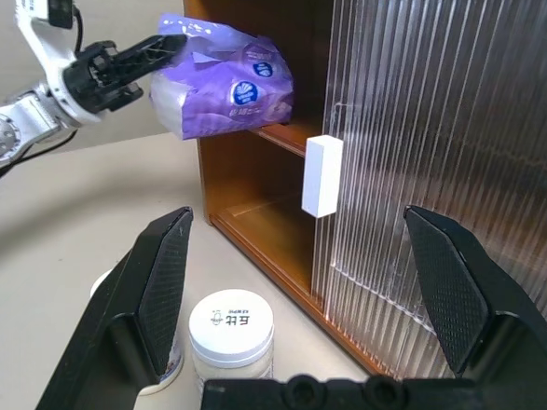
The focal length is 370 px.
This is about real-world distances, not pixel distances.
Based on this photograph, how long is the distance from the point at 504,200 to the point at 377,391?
0.427 ft

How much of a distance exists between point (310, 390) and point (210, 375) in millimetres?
154

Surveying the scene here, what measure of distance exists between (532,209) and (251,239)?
268mm

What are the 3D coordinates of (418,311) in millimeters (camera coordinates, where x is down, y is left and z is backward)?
(62, -85, -216)

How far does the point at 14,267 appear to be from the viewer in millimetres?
375

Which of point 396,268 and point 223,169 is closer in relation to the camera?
point 396,268

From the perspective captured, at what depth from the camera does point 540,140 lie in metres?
0.141

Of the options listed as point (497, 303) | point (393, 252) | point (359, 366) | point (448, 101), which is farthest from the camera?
point (359, 366)

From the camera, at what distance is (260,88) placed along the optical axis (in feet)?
0.989

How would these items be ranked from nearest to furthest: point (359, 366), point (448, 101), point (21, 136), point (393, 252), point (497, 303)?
point (497, 303) < point (448, 101) < point (393, 252) < point (359, 366) < point (21, 136)

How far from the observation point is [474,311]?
7.2 cm

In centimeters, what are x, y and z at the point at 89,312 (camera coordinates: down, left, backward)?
(2.0, 3.4, -6.8)

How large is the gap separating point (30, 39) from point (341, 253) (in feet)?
1.074

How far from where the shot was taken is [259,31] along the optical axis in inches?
14.19

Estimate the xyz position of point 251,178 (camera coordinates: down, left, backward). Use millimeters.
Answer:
(-31, 26, -430)

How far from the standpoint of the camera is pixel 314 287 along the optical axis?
29.9 centimetres

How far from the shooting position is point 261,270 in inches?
14.58

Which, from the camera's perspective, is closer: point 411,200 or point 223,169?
point 411,200

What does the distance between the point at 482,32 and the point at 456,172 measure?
0.199 feet

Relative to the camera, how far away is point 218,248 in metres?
0.405

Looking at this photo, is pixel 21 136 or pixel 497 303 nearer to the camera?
pixel 497 303

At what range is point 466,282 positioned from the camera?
0.076 meters

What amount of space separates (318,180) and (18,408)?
0.257 metres
